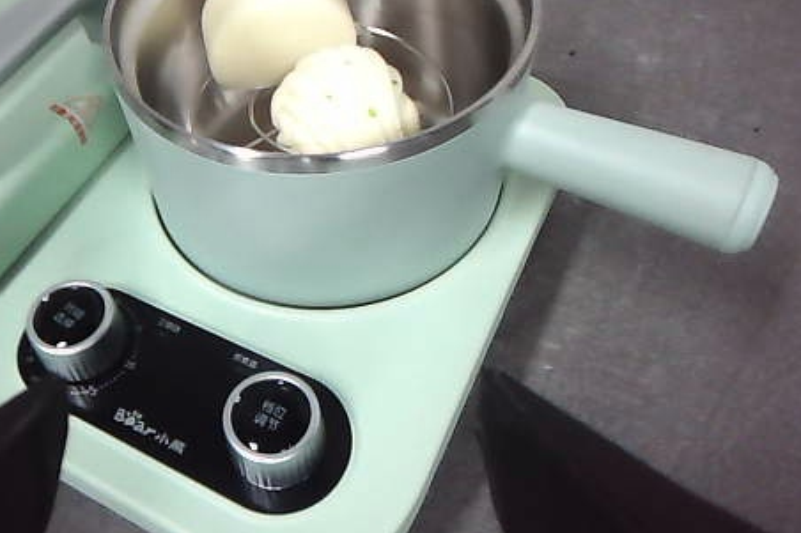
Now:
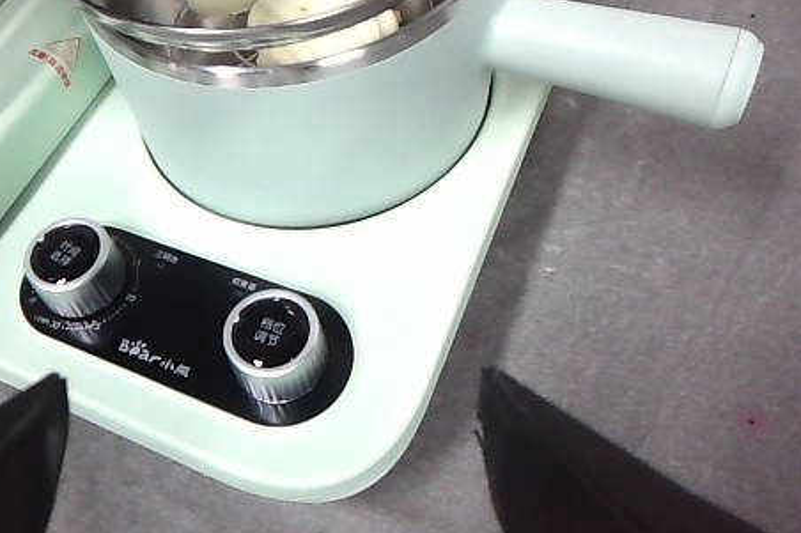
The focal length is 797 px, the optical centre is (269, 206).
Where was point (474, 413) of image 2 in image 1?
[464, 510]
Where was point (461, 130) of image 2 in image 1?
[472, 223]
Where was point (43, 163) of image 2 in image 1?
[52, 218]
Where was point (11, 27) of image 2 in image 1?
[34, 82]
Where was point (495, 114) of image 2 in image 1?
[504, 209]
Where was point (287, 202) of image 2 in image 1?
[296, 282]
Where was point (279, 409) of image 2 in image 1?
[272, 496]
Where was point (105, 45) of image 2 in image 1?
[130, 111]
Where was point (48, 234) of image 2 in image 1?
[53, 294]
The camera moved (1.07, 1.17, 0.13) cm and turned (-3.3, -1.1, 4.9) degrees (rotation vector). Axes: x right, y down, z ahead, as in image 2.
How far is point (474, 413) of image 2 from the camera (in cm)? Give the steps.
In image 1: (464, 510)
Lens distortion: small
Without the rotation = (464, 510) rotated by (3.3, 1.1, -4.9) degrees = (499, 442)
Parallax in y = 442 − 413 = 29 px
Pixels from centre = 442 − 206 = 236 px
Depth = (focal length × move down − pixels from centre × move ahead) / parallax = (797 × 1.17 − 236 × 0.13) / 29 = (932.49 − 30.68) / 29 = 901.81 / 29 = 31.1 cm
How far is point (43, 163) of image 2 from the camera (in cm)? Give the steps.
In image 1: (52, 218)
Lens distortion: small
Without the rotation = (52, 218) rotated by (3.3, 1.1, -4.9) degrees = (68, 190)
Parallax in y = 190 − 163 = 27 px
Pixels from centre = 190 − 206 = -16 px
Depth = (focal length × move down − pixels from centre × move ahead) / parallax = (797 × 1.17 − (-16) × 0.13) / 27 = (932.49 − (-2.08)) / 27 = 934.57 / 27 = 34.6 cm
